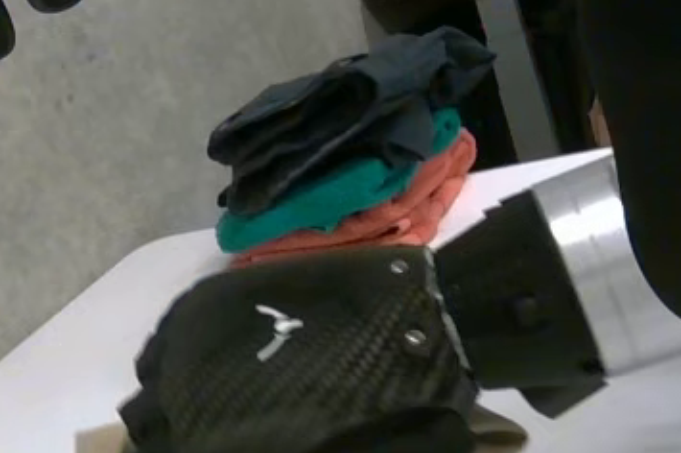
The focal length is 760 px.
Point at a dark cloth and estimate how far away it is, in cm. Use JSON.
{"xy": [373, 106], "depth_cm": 58.4}
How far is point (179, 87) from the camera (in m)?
1.12
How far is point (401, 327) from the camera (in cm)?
23.3
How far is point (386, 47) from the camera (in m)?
0.63
